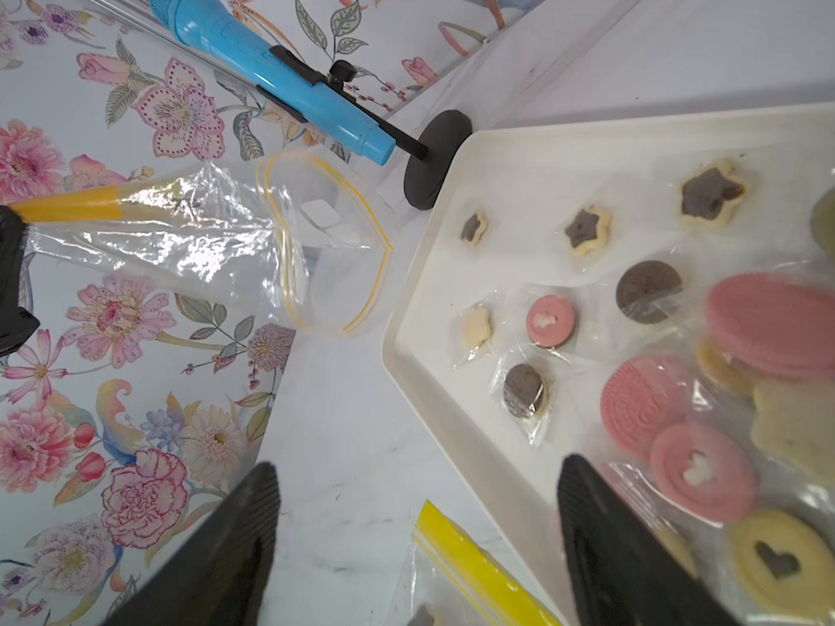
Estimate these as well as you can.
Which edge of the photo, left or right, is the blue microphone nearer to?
Left.

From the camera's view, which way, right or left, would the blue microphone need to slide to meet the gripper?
Right.

